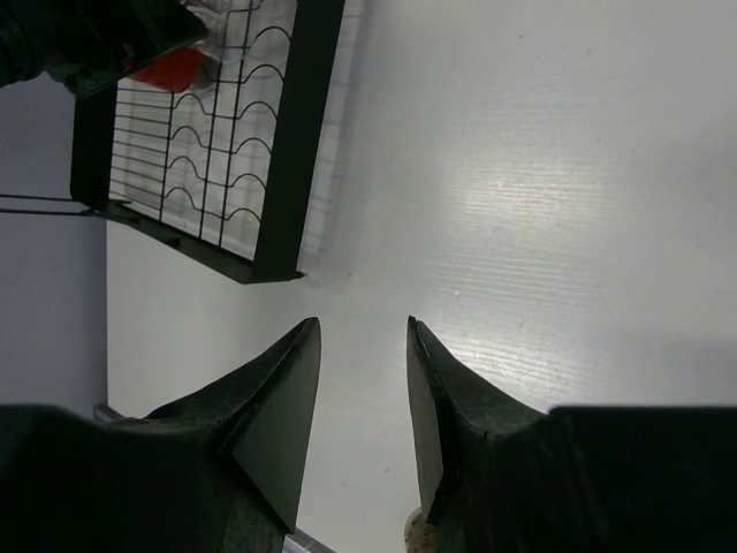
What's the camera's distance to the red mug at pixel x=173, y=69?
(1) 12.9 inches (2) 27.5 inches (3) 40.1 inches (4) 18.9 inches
4
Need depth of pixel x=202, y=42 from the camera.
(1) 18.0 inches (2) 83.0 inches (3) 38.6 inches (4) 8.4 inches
1
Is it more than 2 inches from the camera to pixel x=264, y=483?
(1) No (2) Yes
2
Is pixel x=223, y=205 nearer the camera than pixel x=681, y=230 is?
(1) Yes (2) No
2
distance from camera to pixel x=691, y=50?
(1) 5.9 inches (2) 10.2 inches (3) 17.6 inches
2
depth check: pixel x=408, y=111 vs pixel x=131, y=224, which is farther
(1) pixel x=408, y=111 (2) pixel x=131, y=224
2
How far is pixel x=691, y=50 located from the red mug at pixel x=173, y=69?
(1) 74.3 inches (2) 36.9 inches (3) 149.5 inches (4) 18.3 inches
4
